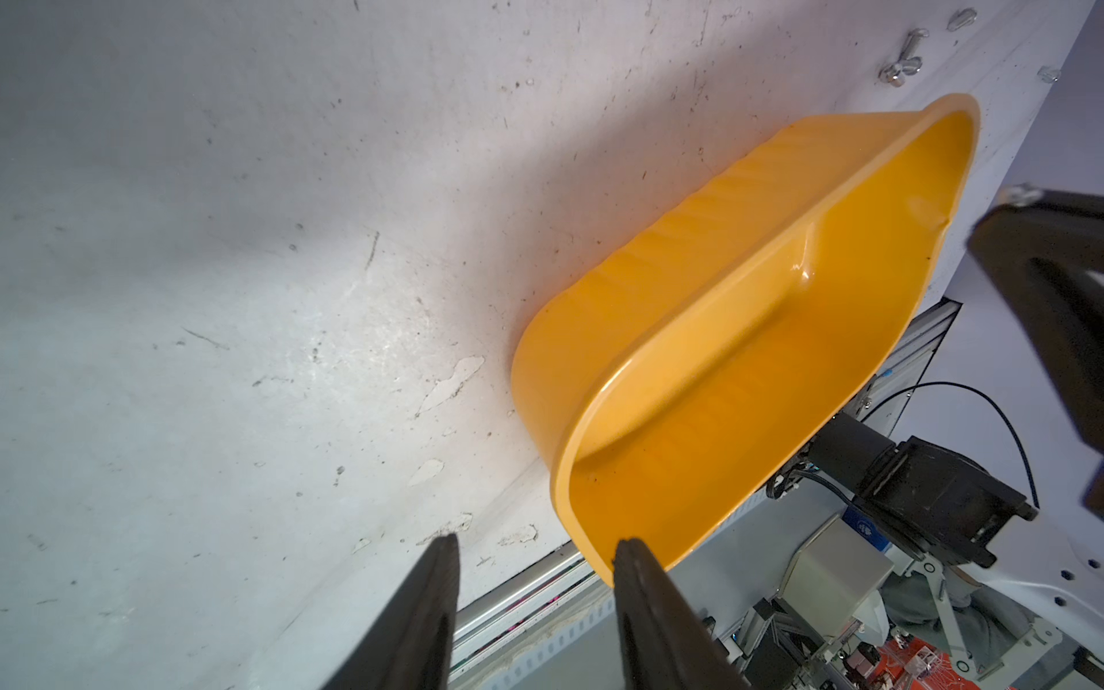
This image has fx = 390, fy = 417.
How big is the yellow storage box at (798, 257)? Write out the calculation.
True span ≈ 21.8 cm
Edges: (551, 491), (969, 96)
Apparent span = √((969 - 551)² + (491 - 96)²) = 575 px
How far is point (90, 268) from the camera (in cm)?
10.0
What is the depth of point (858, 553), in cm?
65.5
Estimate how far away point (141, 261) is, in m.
0.104
